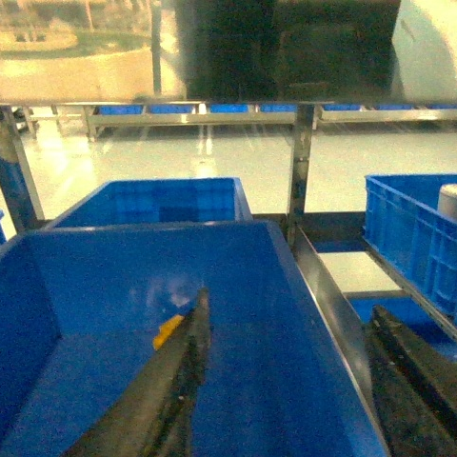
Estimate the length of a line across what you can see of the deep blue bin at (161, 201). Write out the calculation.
Actual span ~ 32.9 cm
Edges: (75, 205), (245, 198)
Apparent span = sqrt((245 - 75)**2 + (205 - 198)**2) = 170 px
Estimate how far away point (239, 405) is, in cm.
45.9
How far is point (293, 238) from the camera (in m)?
1.00
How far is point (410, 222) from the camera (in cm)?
76.8
